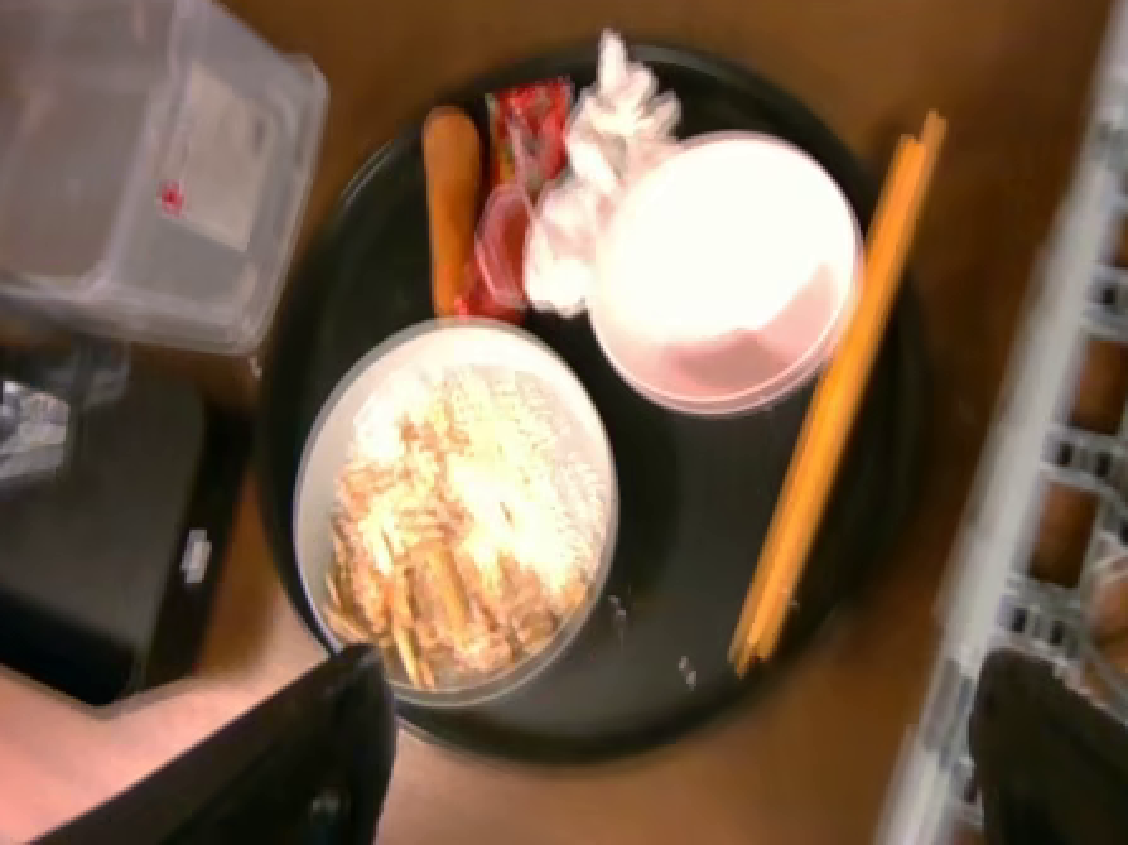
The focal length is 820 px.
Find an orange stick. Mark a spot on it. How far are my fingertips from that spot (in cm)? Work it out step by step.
Where the fingertips would meet: at (667, 688), depth: about 9.5 cm
Orange stick: at (452, 200), depth: about 43.5 cm
Forward = object depth - fingertip depth = 43.5 - 9.5 = 34.0 cm
Right of the fingertips: about -11.5 cm
Down from the fingertips: about -13.5 cm
Distance = sqrt(forward^2 + right^2 + down^2) = sqrt(34.0^2 + (-11.5)^2 + (-13.5)^2) = 38.3 cm
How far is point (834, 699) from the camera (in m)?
0.346
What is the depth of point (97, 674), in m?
0.494
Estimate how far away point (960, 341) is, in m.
0.354
